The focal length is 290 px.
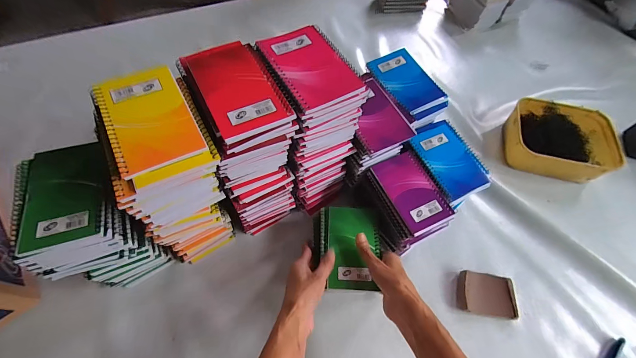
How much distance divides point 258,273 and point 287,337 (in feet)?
0.551

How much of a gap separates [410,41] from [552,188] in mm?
563

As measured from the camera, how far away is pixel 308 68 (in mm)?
354

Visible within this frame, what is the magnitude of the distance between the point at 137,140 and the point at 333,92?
0.214 meters

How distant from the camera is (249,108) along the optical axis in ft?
1.042

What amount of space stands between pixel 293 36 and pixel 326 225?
0.286 m

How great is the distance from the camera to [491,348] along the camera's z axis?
45.9 centimetres

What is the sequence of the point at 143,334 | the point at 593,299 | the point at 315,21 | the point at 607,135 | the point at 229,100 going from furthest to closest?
1. the point at 315,21
2. the point at 607,135
3. the point at 593,299
4. the point at 143,334
5. the point at 229,100

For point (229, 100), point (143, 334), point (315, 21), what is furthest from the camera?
point (315, 21)

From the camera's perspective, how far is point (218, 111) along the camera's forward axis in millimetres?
308

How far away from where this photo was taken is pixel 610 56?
0.912 m

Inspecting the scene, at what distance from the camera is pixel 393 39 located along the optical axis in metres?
0.884

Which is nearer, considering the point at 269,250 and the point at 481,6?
the point at 269,250

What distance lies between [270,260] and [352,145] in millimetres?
243

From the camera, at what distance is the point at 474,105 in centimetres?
71.2

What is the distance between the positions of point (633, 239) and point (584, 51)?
0.642 meters

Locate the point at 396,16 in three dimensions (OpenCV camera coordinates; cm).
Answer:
(25.2, -52.0, 92.9)

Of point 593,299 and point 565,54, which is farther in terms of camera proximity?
point 565,54

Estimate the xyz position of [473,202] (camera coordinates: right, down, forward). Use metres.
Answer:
(0.314, 0.046, 0.583)

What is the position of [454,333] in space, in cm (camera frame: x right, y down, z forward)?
(22.4, 25.2, 47.4)

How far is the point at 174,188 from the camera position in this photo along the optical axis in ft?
1.000

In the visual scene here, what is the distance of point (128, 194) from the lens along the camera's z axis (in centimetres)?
27.5

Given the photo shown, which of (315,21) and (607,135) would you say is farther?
(315,21)
